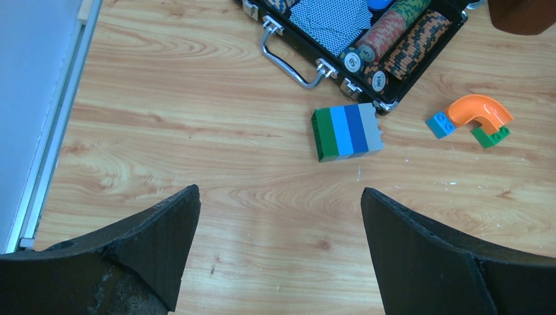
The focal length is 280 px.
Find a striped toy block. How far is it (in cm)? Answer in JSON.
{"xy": [346, 131], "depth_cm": 35.7}
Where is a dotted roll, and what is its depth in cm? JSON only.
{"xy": [416, 45], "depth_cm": 38.4}
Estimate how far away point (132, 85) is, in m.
0.38
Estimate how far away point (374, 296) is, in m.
0.34
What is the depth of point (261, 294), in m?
0.34
